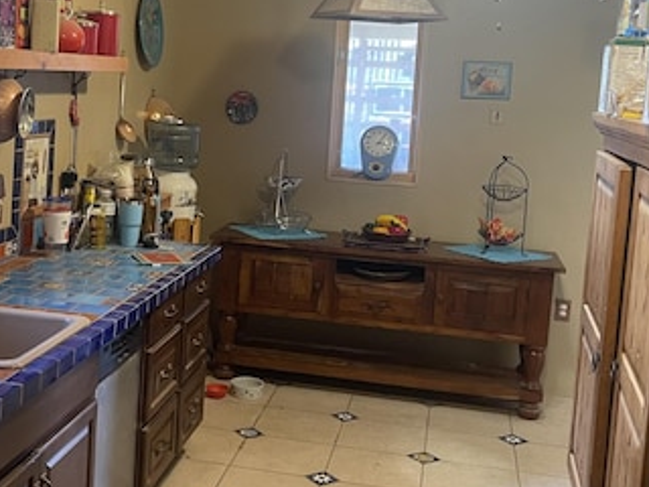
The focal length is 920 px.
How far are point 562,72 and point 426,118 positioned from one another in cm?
72

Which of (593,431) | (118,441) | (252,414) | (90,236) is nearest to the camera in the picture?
(593,431)

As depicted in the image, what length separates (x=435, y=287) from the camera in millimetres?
4741

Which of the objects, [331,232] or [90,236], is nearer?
[90,236]

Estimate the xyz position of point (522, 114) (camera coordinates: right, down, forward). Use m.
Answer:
(1.03, -0.68, 4.99)

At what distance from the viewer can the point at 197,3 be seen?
203 inches

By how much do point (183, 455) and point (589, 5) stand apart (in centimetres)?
301

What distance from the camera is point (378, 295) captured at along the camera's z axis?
479 centimetres

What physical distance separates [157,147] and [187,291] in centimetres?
138

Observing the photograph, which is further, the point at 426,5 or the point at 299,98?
the point at 299,98

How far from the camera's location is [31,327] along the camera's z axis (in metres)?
2.59

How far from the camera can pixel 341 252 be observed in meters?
4.75

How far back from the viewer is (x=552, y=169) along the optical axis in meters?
5.01

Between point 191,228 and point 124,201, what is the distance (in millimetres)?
671

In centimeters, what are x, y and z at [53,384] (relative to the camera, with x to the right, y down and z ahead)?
(-68, 35, 228)

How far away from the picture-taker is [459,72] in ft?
16.4

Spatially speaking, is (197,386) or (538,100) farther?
(538,100)

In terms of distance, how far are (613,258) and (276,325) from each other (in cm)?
316

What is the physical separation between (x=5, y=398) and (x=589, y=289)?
64.5 inches

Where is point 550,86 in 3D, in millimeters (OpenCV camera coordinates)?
(1162, -822, 4945)

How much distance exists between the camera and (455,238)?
202 inches

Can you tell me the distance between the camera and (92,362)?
256cm

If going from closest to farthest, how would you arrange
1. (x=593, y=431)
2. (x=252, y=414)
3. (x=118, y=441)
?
(x=593, y=431)
(x=118, y=441)
(x=252, y=414)
